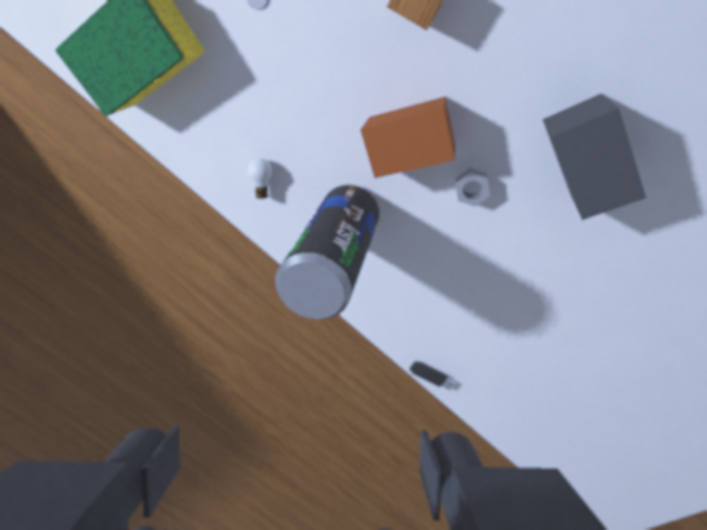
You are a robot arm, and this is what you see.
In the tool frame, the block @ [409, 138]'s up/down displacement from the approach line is 11.3 cm up.
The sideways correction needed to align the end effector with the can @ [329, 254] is 0.2 cm right.
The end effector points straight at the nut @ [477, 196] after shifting 12.1 cm right and 7.1 cm up.
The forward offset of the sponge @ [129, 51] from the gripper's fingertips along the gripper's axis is 26.1 cm.
